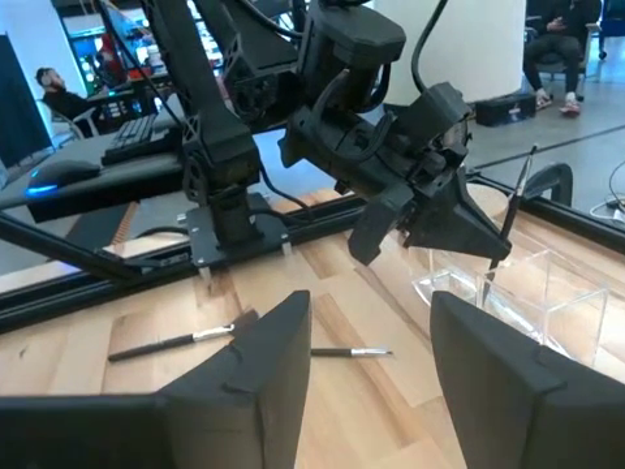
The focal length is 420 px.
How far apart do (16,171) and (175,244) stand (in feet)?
16.074

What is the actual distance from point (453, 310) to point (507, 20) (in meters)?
0.422

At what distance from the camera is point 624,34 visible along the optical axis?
4.677m

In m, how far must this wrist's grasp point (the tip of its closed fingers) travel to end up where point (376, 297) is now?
0.333

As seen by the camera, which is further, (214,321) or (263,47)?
(214,321)

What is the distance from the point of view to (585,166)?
107.05 inches

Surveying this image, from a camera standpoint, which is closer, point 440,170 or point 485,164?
point 440,170

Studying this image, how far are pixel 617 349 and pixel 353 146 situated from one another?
0.866 ft

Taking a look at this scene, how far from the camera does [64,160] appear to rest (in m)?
0.836

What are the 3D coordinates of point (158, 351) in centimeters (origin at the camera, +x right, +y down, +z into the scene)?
(-15.0, 11.4, 41.9)

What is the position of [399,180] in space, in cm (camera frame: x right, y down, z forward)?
(6.9, -4.3, 33.0)

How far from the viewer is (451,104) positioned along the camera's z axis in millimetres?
303

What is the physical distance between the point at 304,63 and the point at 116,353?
1.083 ft

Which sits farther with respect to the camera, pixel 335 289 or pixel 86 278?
pixel 86 278

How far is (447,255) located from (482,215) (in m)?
0.148

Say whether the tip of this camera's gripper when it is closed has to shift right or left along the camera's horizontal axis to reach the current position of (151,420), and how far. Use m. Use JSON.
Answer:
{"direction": "left", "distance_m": 0.030}

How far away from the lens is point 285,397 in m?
0.072

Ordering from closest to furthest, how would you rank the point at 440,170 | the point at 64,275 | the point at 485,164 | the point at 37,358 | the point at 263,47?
the point at 440,170 < the point at 263,47 < the point at 37,358 < the point at 64,275 < the point at 485,164

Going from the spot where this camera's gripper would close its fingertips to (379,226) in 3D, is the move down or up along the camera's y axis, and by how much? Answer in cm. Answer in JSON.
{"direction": "up", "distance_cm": 2.5}

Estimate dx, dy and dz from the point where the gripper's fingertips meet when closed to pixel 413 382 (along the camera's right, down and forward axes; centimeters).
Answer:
(6.3, 9.7, 21.8)

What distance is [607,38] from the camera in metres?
4.753

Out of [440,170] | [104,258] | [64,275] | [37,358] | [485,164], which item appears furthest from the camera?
[485,164]

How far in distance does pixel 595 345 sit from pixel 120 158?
88.0 centimetres

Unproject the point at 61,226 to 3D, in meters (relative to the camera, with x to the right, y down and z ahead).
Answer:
(-0.476, -0.016, 0.826)

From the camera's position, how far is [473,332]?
80 mm

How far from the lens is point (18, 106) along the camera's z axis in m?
4.551

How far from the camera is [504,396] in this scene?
6.9 cm
